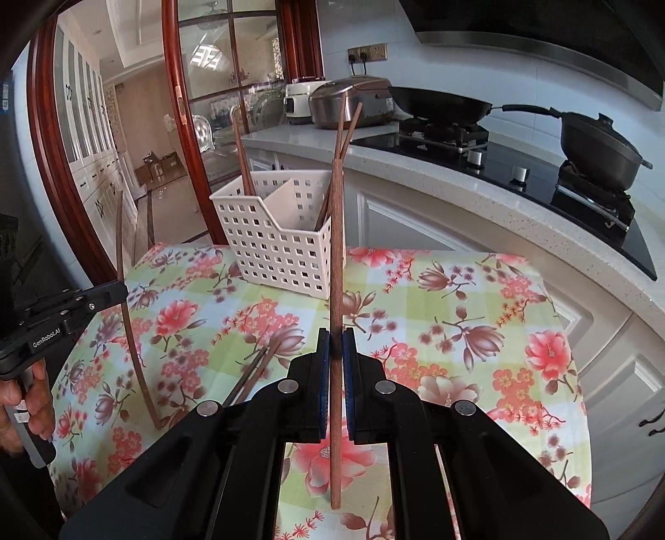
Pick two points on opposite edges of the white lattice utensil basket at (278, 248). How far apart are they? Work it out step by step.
True span ~ 15.7 cm
Edges: (269, 285), (270, 171)
Apparent span = sqrt((270 - 269)**2 + (285 - 171)**2) = 114 px
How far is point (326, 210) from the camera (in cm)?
29.4
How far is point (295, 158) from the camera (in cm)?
78.0
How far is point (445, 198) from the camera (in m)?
0.41
